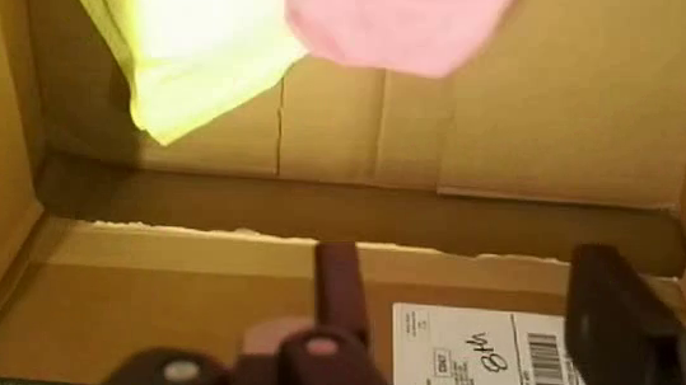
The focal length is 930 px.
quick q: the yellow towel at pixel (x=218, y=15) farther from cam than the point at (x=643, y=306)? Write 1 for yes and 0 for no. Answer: 1
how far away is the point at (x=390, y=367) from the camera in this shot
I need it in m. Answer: 0.532 meters.
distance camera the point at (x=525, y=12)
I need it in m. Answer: 0.594 meters, roughly.
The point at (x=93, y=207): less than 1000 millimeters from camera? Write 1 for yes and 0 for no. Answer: 1
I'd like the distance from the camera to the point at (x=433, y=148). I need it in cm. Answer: Depth: 66.0 centimeters.
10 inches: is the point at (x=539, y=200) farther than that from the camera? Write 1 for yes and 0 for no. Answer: 1
